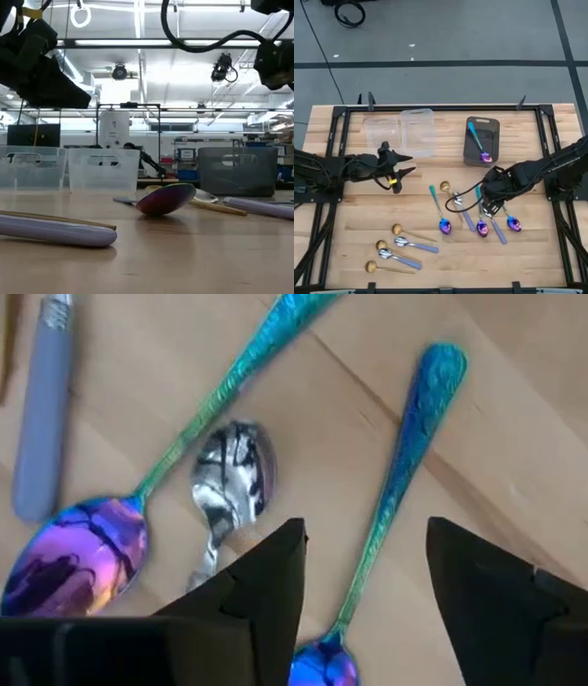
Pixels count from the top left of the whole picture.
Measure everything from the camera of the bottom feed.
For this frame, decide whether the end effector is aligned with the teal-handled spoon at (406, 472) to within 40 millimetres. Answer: Yes.
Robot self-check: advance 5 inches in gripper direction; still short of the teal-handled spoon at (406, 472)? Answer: No.
